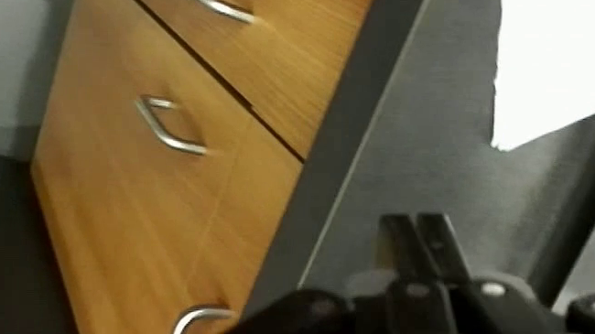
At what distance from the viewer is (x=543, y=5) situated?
1.078 ft

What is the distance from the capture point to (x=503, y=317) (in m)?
0.118

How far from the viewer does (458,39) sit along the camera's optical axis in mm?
319

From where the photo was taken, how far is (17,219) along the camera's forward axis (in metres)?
1.025

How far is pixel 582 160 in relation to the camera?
38.8 cm

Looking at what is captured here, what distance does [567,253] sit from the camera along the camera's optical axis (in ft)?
1.318

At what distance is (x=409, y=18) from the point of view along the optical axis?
1.002 feet

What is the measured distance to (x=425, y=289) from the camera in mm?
126

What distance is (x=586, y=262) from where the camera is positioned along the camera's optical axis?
38.1 centimetres

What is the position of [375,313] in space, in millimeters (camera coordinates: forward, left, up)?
(127, -15, -28)
